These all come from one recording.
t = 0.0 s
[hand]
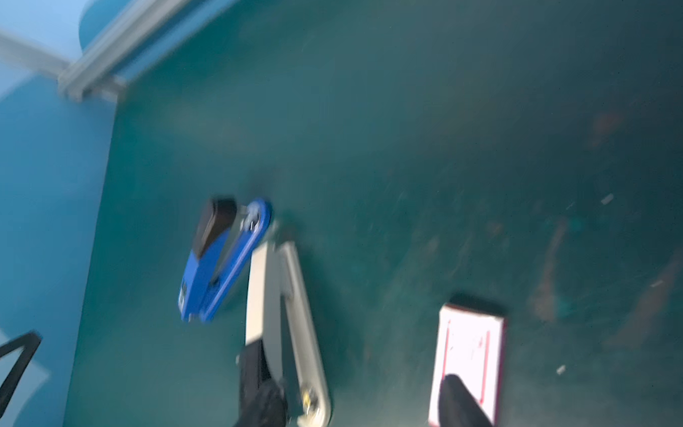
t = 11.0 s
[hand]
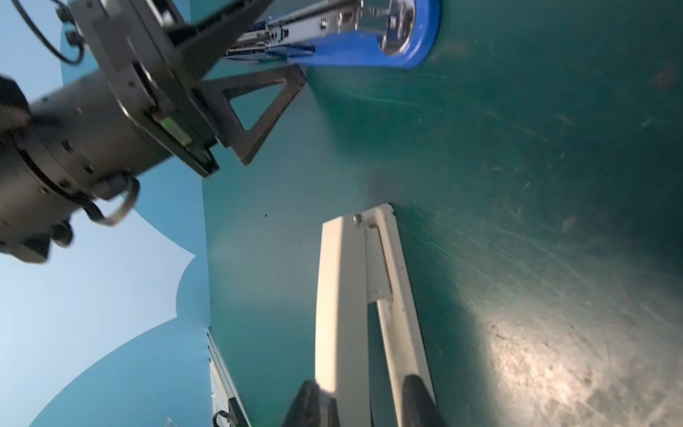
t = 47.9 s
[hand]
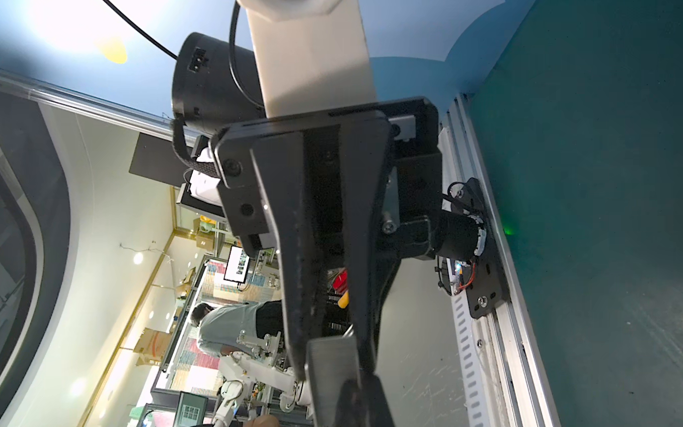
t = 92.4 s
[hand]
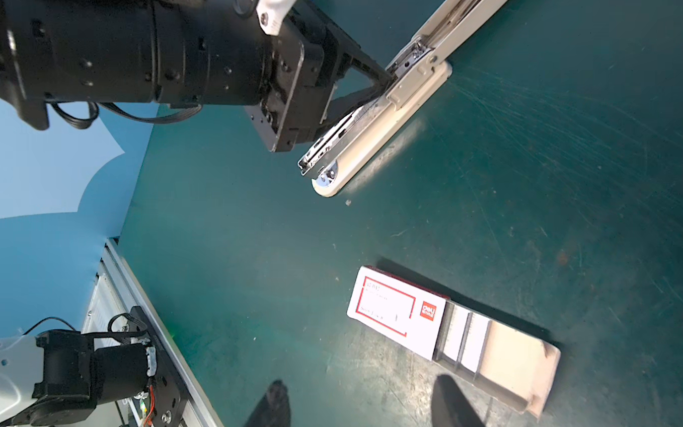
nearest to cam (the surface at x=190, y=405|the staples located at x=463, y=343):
The staples located at x=463, y=343
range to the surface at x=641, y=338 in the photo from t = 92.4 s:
6.5 in
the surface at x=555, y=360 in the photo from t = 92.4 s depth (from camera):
7.2 in
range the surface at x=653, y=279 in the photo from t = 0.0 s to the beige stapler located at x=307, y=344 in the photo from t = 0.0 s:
9.6 in
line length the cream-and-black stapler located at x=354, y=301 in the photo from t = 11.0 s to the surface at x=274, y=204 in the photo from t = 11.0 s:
7.8 in
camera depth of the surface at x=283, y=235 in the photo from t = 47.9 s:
4.6 in
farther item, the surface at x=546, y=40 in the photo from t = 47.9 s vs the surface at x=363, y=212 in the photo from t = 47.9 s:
The surface at x=546, y=40 in the photo from t = 47.9 s
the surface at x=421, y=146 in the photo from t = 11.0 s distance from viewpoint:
6.6 in
